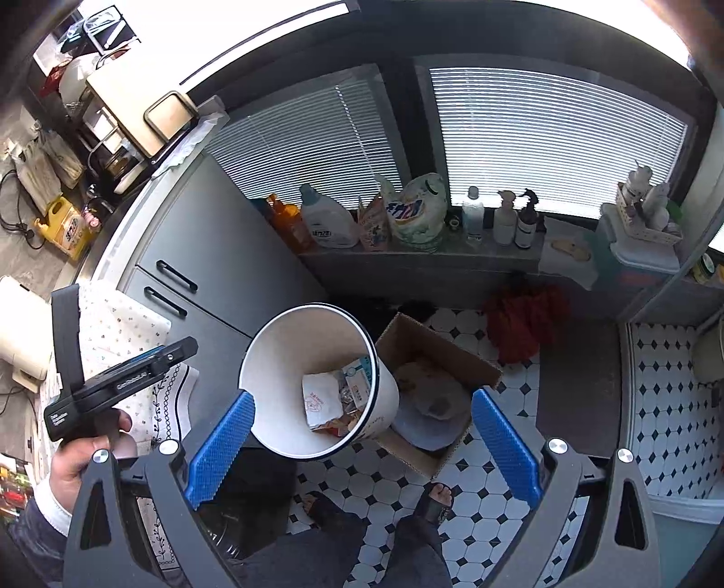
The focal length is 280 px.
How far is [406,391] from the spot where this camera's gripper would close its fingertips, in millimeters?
820

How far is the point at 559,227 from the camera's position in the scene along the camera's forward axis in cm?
65.2

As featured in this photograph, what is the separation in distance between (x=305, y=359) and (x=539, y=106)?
75.8cm

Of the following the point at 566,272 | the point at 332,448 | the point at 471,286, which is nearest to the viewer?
the point at 332,448

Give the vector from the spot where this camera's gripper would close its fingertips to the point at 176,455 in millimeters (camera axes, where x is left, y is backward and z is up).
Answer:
(56, 68, -7)

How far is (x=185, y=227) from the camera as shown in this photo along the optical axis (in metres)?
0.510

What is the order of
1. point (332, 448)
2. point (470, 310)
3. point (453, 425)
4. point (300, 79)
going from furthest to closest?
point (470, 310) → point (453, 425) → point (300, 79) → point (332, 448)

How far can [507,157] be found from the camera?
0.549 metres

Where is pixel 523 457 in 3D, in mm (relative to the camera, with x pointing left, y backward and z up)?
(-49, -65, -45)

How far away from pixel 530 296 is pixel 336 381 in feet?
2.146

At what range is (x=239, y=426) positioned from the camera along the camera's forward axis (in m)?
0.094

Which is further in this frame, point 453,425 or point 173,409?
point 453,425

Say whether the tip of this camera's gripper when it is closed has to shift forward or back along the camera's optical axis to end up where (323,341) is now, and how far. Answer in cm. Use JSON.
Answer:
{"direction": "forward", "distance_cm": 39.1}

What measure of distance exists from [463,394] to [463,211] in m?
0.564

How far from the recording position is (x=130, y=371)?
151mm

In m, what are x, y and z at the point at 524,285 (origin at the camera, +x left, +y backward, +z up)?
(-0.535, -0.804, 0.082)

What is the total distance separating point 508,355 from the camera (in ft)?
2.789

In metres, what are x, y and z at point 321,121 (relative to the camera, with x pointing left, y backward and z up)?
(0.102, -0.582, 0.478)

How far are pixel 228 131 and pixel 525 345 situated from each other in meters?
1.142

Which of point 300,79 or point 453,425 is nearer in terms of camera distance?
point 300,79

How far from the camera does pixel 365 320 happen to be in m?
1.155

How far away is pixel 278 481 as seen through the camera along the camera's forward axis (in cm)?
86.4

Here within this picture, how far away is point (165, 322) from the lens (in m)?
0.443

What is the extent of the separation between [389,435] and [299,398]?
33.4 cm

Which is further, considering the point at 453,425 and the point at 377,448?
the point at 377,448

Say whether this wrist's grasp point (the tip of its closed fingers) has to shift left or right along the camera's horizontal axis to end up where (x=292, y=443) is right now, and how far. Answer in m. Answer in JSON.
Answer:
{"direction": "left", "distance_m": 0.114}

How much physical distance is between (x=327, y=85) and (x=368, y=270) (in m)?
0.618
